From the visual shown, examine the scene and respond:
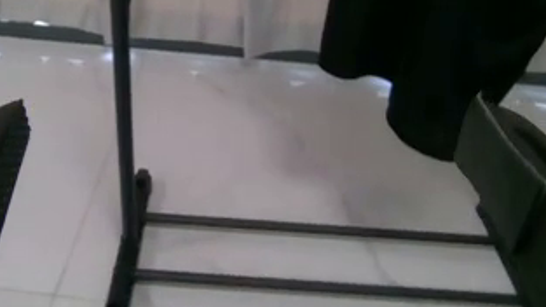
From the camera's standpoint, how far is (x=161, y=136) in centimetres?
129.6

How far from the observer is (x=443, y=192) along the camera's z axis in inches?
49.72

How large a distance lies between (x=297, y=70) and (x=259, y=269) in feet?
2.479

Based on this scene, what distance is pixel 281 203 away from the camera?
117.2 centimetres

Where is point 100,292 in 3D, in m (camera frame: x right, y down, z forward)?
(-0.290, 0.234, 0.927)

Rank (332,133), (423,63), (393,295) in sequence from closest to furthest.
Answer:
(423,63) < (393,295) < (332,133)

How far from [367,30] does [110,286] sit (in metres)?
0.572

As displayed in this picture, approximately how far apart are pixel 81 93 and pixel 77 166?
29.9cm

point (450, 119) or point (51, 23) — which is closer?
point (450, 119)

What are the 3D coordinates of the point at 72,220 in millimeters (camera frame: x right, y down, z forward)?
(-385, 130, 1048)

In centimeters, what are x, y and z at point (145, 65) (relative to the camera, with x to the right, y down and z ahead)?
(-35.6, -24.6, 154.1)

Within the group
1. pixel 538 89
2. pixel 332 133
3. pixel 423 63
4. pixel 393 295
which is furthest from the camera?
pixel 538 89

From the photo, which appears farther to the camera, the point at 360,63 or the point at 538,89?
the point at 538,89

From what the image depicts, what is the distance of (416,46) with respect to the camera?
0.788 m

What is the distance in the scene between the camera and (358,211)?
1.186m

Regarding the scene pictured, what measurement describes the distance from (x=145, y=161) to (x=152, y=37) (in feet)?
1.724

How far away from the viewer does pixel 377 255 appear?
1.090 m

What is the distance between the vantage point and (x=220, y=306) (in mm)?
945

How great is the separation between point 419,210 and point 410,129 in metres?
0.411

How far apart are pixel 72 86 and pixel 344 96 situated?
72.3cm

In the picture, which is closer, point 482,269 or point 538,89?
point 482,269

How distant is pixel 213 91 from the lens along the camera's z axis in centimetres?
148.6

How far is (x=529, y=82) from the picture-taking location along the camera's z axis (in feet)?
5.688
